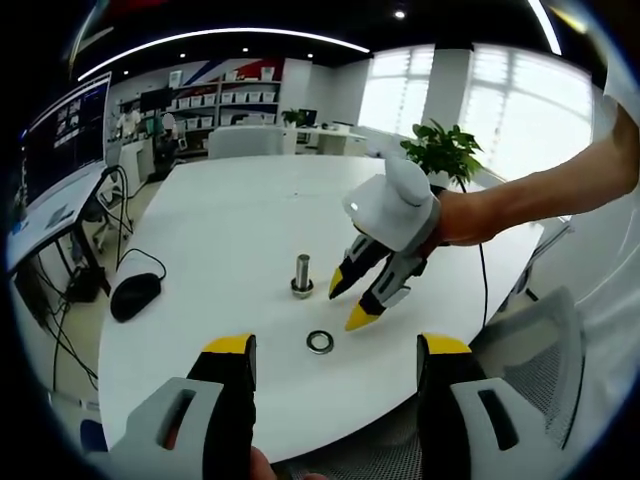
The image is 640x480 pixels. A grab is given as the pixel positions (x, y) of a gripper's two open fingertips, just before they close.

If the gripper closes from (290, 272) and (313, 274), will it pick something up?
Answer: Yes

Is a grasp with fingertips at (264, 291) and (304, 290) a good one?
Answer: No

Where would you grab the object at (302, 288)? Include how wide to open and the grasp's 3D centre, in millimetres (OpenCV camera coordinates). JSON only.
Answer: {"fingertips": [[290, 262], [315, 287]], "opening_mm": 63, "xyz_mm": [-41, 44, 308]}

